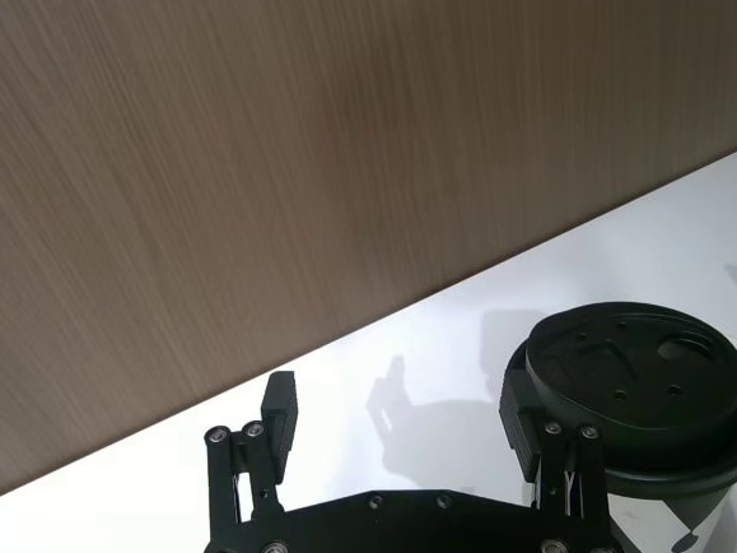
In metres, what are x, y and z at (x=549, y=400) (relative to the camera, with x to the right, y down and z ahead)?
(0.063, 0.043, 0.171)

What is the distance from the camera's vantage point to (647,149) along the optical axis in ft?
1.649

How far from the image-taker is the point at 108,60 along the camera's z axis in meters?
0.287

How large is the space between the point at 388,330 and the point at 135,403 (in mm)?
199

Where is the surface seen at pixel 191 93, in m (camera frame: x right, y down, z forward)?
(-0.109, -0.112, 0.311)

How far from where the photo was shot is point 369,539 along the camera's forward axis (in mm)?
106

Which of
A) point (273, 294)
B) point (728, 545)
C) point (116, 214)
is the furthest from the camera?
point (273, 294)

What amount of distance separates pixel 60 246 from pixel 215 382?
5.78 inches

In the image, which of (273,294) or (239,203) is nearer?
(239,203)

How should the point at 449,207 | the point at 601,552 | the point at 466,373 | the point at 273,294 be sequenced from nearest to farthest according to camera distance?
the point at 601,552 → the point at 466,373 → the point at 273,294 → the point at 449,207

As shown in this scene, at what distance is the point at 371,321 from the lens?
43.3cm

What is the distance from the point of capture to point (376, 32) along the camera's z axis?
345 mm

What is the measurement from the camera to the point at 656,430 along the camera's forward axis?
150 millimetres

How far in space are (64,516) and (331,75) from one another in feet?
1.106

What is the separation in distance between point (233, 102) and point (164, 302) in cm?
14.3

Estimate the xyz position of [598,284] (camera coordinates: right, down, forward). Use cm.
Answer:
(18.8, 0.7, 40.2)

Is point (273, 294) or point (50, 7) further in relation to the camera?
point (273, 294)

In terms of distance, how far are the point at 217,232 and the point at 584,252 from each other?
12.44 inches

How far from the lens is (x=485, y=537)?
0.346 ft

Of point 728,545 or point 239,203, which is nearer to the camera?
point 728,545

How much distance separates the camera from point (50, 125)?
0.939ft

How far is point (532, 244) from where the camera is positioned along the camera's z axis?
483 millimetres

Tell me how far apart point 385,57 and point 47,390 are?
32.4cm
